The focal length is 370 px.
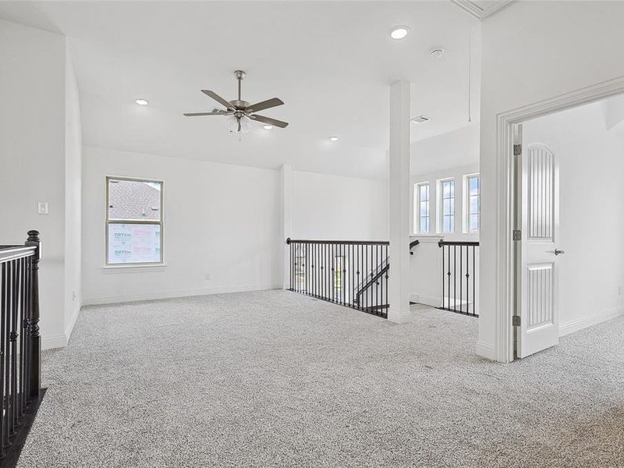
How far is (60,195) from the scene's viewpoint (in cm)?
324

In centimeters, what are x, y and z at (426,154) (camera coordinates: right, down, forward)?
(219, -152, 712)

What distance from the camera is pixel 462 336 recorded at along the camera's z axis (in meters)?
3.63

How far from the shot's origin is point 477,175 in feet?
22.9

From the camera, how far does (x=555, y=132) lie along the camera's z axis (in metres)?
3.37

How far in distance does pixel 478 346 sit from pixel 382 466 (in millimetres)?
1785

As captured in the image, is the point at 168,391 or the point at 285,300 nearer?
the point at 168,391

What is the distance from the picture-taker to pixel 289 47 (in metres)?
3.45

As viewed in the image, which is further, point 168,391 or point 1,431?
point 168,391

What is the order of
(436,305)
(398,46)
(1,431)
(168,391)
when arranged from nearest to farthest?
1. (1,431)
2. (168,391)
3. (398,46)
4. (436,305)

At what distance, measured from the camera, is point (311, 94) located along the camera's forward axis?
4.56 m

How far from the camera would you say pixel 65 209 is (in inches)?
129

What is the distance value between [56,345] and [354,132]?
4998 millimetres

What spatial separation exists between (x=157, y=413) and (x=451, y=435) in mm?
1572

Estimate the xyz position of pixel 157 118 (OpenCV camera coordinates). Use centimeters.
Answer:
(-222, -165, 521)

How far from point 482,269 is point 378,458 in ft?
6.20

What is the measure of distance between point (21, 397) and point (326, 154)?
5996 mm

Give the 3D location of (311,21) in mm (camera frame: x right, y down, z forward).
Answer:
(-6, -1767, 3053)

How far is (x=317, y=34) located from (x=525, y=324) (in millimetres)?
2983

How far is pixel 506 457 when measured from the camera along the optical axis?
5.51 ft

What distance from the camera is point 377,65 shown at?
12.4 feet

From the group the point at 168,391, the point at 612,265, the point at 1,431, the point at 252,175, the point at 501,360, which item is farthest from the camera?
the point at 252,175

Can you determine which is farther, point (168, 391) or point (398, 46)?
point (398, 46)
